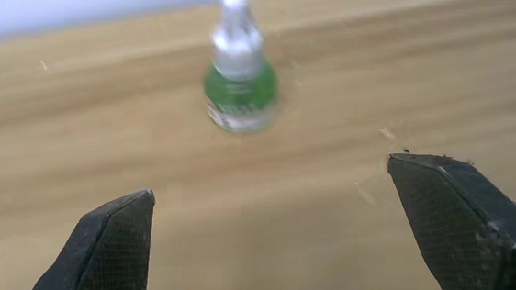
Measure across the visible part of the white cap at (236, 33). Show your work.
True span ≈ 2.4 cm
Edge pixels: (212, 35), (259, 33)
Span in the image = √((259 - 212)² + (35 - 33)²) = 47 px
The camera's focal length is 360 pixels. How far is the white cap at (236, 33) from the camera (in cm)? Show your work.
Distance = focal length × true span / span in the image = 360 × 2.4 / 47 = 18.4 cm
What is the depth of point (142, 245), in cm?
9.2
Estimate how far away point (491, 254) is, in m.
0.062
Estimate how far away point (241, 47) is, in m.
0.182
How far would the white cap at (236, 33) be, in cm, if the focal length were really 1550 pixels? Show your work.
Distance = focal length × true span / span in the image = 1550 × 2.4 / 47 = 79.1 cm
